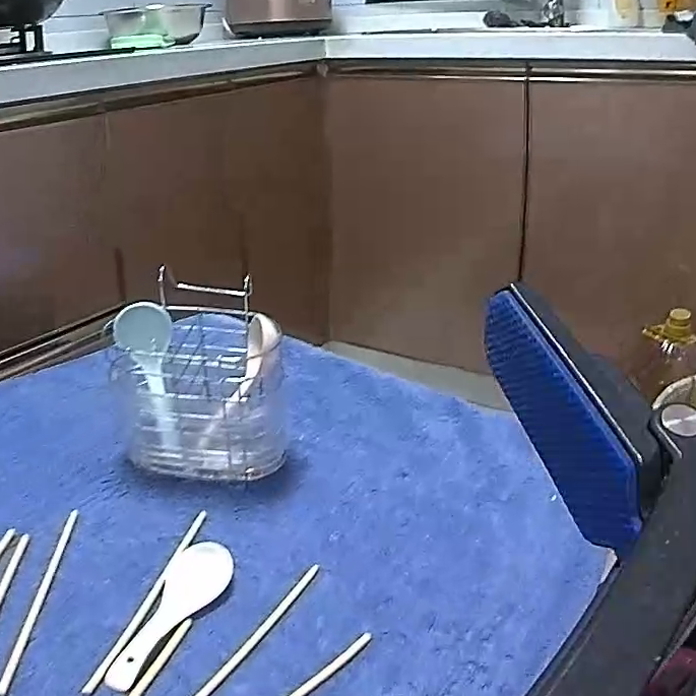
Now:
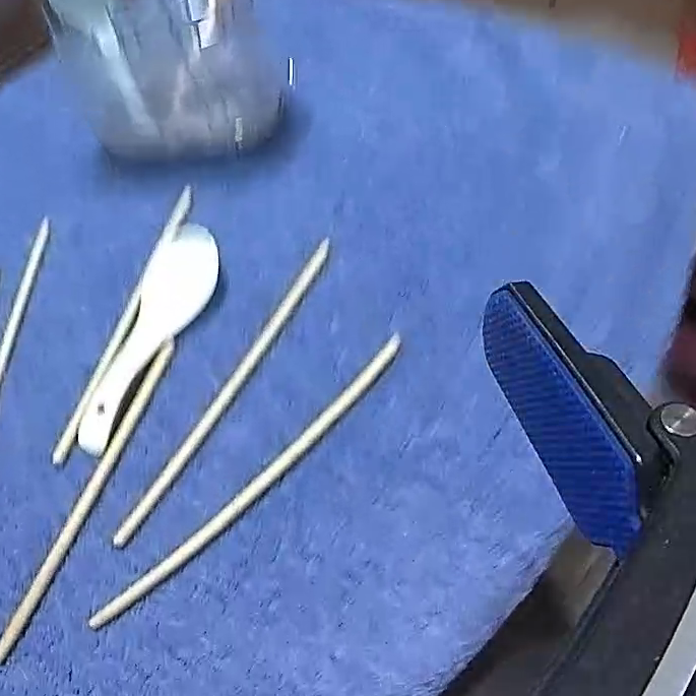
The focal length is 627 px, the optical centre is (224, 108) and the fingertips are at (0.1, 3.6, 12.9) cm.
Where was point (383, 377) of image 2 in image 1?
[356, 659]
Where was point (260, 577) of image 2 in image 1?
out of view
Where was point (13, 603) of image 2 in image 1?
out of view
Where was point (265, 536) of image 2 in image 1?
out of view
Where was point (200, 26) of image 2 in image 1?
[235, 386]
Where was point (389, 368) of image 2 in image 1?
[361, 653]
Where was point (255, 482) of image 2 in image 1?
out of view
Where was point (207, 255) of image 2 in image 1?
[222, 560]
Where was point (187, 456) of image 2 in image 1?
out of view
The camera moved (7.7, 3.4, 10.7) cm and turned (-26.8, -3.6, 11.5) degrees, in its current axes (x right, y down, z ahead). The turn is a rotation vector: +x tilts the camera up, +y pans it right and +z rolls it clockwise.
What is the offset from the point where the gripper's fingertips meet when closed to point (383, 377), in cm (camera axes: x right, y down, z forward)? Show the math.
Same point in image 1: (356, 659)
Lens distortion: too large to triangulate
Depth by eye ≈ 26.5 cm
Right of the camera ≈ 7.4 cm
Down from the camera ≈ 12.4 cm
Offset = (right, down, depth) − fingertips = (7.4, 12.4, 26.5) − (0.1, 3.6, 12.9) = (7.3, 8.8, 13.6) cm
Between the fingers? no
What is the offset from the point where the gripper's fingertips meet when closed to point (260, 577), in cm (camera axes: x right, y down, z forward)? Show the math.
Same point in image 1: out of view, so can't triangulate
Depth by eye ≈ 20.1 cm
Right of the camera ≈ 1.5 cm
Down from the camera ≈ 19.0 cm
Offset = (right, down, depth) − fingertips = (1.5, 19.0, 20.1) − (0.1, 3.6, 12.9) = (1.4, 15.4, 7.2) cm
Between the fingers? no
